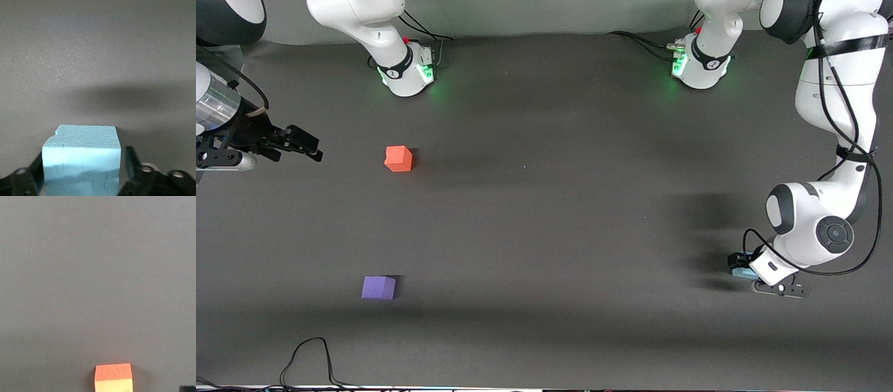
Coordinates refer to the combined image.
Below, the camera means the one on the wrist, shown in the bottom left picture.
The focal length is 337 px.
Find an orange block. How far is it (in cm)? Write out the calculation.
Position in the image: (114, 389)
Opposite edges: (95, 391), (133, 389)
Apparent size = √((133 - 95)² + (391 - 389)²) = 38 px
Real size ≈ 6.1 cm
Depth = focal length · real size / apparent size = 337 · 6.1 / 38 = 54.1 cm
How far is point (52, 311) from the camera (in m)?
0.579
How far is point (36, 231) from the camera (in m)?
0.558
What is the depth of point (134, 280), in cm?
56.4
